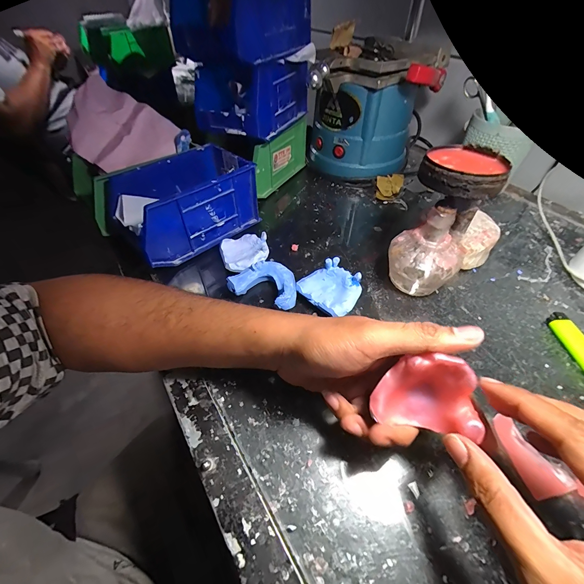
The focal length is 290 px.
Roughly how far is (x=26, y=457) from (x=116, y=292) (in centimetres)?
106.7

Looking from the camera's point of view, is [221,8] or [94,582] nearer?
[94,582]

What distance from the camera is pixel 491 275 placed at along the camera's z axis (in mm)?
360

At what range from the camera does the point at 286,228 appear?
0.428m

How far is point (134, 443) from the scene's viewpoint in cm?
47.5

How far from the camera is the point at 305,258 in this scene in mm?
383

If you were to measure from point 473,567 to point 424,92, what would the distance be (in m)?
0.703

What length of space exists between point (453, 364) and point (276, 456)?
0.148 m

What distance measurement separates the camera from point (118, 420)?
39.87 inches

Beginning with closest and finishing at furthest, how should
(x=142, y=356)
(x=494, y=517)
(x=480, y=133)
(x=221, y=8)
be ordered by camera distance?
(x=494, y=517)
(x=142, y=356)
(x=221, y=8)
(x=480, y=133)

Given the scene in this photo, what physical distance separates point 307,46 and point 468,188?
1.001 feet

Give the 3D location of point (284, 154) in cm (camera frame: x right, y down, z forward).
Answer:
(-1.2, -23.0, 48.4)

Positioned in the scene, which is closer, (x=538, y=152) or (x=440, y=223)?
(x=440, y=223)

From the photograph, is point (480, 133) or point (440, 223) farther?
point (480, 133)

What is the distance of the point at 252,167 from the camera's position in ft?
1.202

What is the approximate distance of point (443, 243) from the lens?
294 mm

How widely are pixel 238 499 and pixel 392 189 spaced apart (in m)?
0.467

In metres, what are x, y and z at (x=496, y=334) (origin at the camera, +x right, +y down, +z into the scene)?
(0.213, 0.045, 0.301)

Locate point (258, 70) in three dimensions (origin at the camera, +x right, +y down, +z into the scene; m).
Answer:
(-0.039, -0.259, 0.338)

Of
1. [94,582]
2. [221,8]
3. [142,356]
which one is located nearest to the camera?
[142,356]

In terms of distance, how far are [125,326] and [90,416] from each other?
41.87 inches

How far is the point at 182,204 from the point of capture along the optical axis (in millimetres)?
330

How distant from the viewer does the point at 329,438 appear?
0.235 meters
